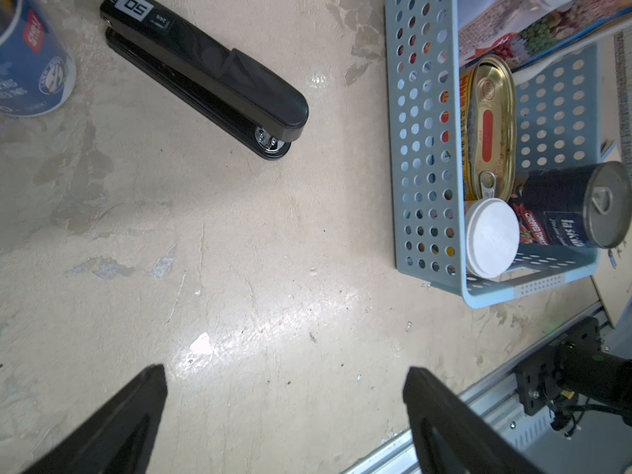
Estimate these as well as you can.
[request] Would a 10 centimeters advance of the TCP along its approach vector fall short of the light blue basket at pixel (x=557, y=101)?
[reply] yes
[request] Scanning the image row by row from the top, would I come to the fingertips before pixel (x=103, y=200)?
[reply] no
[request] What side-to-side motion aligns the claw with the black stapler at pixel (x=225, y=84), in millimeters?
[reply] 41 left
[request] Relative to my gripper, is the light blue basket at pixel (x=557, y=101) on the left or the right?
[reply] right
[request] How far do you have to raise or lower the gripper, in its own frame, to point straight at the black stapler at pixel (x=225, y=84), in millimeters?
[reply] 89 up
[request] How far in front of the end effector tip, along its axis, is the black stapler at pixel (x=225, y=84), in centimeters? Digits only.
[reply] 13.2
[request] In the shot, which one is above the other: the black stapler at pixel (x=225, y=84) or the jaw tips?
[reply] the black stapler at pixel (x=225, y=84)
